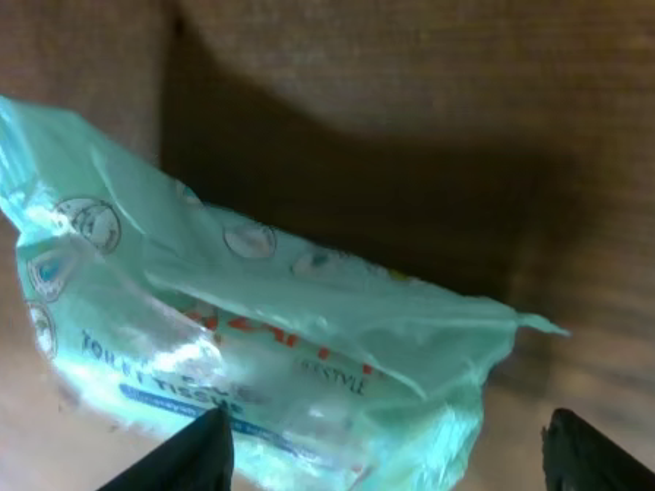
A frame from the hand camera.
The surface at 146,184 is 1.9 cm above the tabletop.
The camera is 8.8 cm above the tabletop.
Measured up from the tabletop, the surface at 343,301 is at 1.9 cm.
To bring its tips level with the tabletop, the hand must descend 2.7 cm.
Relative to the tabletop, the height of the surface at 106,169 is 2.3 cm.
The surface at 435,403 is 2.2 cm above the tabletop.
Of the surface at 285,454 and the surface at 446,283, the surface at 285,454 is higher.
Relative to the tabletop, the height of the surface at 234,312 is 3.0 cm.
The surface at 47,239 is 3.5 cm above the tabletop.
